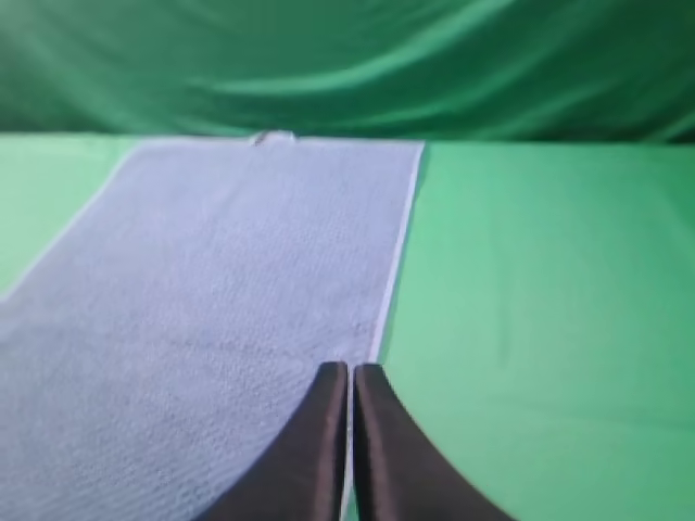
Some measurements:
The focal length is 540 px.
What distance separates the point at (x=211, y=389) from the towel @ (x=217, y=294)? roughly 4 inches
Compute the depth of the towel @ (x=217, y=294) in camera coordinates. roughly 21 inches
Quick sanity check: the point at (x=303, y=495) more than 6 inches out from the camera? no
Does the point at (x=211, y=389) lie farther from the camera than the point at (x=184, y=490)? yes
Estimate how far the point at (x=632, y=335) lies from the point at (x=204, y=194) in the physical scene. roughly 19 inches
